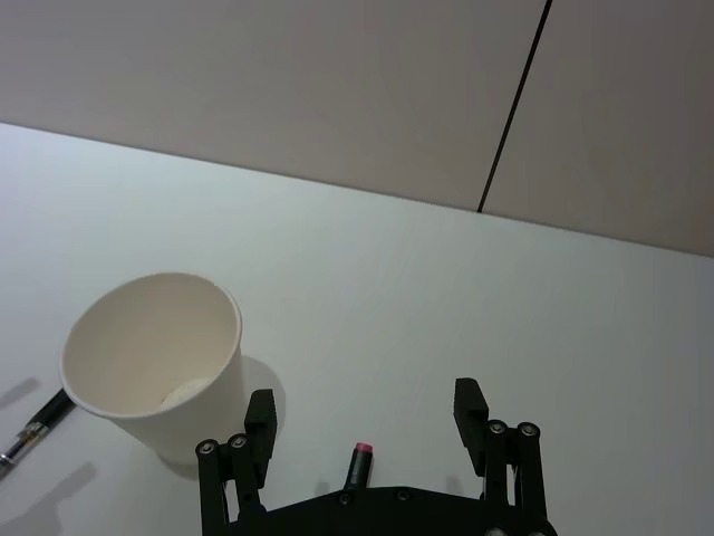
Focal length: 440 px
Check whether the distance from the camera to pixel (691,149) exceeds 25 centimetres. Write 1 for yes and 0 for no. 1
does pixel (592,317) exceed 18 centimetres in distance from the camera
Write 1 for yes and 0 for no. 1
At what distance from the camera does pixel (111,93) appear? Roughly 47.4 centimetres
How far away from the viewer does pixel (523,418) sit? Roughly 34.2 centimetres
